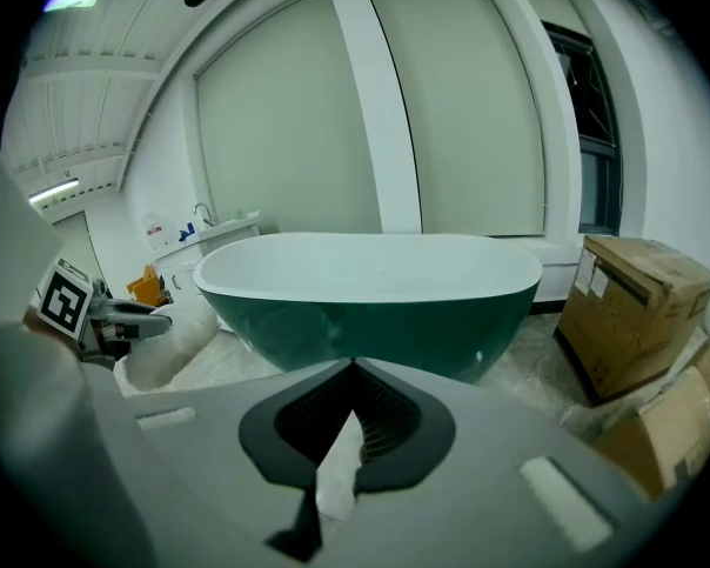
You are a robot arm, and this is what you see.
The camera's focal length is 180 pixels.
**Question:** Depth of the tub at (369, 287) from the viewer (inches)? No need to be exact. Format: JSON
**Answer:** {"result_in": 37}

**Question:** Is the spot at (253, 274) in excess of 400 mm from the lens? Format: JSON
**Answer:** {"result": true}

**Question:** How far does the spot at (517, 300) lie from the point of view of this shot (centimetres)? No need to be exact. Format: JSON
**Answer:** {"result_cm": 31}

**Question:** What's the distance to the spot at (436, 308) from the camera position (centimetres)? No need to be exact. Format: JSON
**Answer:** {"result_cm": 33}

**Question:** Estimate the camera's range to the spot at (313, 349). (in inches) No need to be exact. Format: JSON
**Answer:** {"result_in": 17}

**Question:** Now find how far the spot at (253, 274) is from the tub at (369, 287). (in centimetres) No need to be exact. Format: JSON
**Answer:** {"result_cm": 60}

